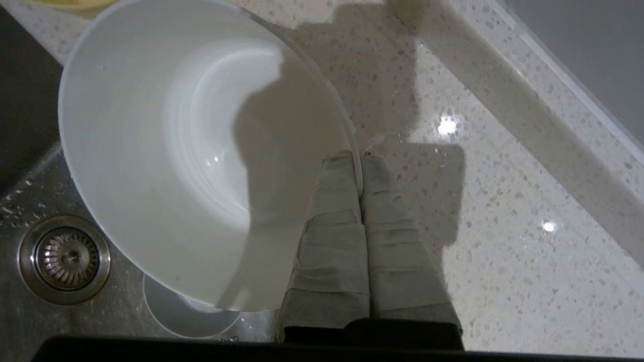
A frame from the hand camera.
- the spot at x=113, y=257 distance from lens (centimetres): 43
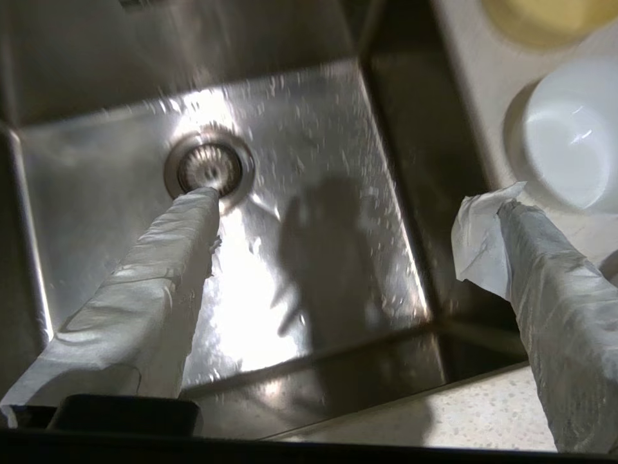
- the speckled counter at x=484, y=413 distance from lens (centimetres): 30
